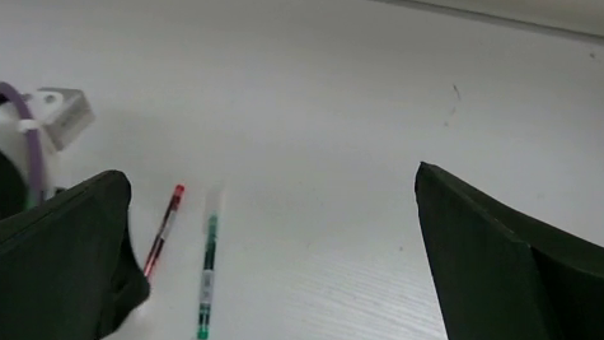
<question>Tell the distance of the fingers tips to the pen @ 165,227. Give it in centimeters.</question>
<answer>37</answer>
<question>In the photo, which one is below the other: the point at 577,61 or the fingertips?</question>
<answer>the fingertips</answer>
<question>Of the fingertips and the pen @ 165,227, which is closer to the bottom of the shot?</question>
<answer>the pen @ 165,227</answer>
